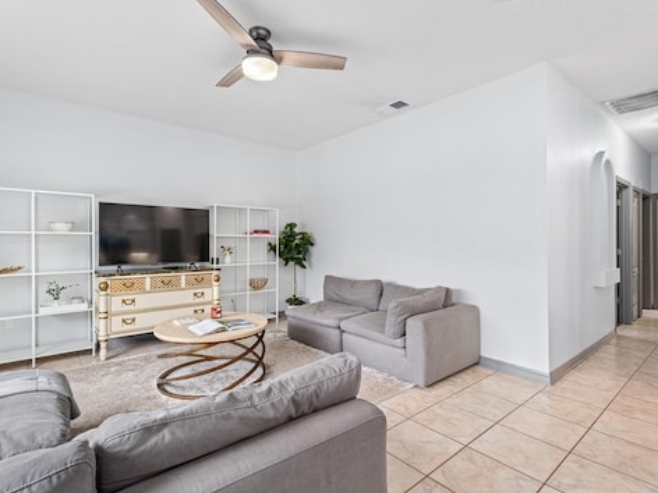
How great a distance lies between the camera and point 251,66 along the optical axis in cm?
249

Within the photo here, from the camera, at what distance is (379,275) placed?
4.68m

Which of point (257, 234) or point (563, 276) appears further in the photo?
point (257, 234)

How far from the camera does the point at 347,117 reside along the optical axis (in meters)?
4.53

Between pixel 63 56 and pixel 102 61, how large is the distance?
0.29m

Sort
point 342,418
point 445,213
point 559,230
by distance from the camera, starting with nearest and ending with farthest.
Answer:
point 342,418, point 559,230, point 445,213

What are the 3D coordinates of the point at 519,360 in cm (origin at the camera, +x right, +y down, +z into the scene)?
(177, 106, 333)

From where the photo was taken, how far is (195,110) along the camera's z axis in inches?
167

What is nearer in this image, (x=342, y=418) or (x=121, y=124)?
(x=342, y=418)

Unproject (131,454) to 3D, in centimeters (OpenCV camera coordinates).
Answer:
(-51, 54, 90)

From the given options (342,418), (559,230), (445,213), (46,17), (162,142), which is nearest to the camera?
(342,418)

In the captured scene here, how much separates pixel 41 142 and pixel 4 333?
2079 millimetres

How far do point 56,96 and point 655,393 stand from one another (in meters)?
6.41

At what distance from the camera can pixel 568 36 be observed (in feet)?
9.09

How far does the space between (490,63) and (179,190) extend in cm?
393

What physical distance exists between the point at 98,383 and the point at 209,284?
5.53 ft

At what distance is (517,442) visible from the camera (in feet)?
7.41

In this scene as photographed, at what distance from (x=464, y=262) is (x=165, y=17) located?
3.39m

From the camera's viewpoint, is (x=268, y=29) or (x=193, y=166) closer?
(x=268, y=29)

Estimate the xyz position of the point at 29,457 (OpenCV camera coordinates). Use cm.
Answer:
(-69, 48, 79)

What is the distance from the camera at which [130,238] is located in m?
4.16

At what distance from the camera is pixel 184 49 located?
9.54 ft

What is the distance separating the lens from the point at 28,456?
796 millimetres
